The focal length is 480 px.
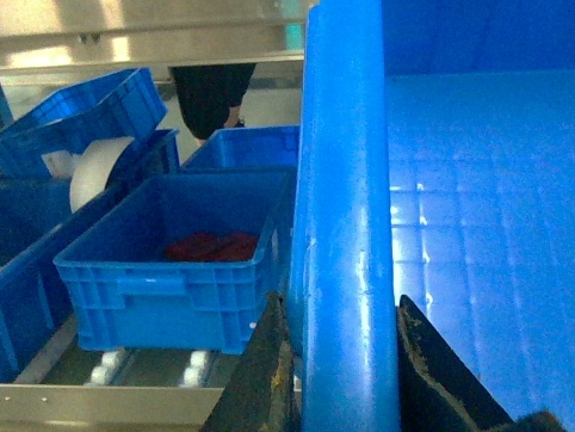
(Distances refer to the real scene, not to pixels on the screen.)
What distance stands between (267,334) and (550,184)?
0.238m

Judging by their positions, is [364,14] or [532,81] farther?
[532,81]

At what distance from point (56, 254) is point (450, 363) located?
2.717 ft

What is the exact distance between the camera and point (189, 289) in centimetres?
70.1

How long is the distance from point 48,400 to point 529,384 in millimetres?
729

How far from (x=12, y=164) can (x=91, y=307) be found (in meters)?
0.497

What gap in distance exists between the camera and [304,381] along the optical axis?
3.12 inches

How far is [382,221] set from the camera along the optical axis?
0.094 meters

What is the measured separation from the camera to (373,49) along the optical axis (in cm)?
11.5

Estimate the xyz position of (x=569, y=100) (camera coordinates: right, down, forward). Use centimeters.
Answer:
(17.1, -7.0, 28.4)

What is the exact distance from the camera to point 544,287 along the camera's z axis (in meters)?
0.237

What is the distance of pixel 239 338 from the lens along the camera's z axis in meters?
0.736

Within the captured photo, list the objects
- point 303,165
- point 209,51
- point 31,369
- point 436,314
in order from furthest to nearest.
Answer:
point 31,369, point 209,51, point 436,314, point 303,165

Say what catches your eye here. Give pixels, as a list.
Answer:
- steel beam (110,2)
- smaller blue crate (175,260)

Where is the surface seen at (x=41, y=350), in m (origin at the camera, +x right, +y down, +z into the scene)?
(-0.403, 0.220, 0.803)

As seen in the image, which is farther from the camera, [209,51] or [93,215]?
[93,215]

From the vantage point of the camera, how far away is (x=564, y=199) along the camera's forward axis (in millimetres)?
258

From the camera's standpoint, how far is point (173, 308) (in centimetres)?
73.0
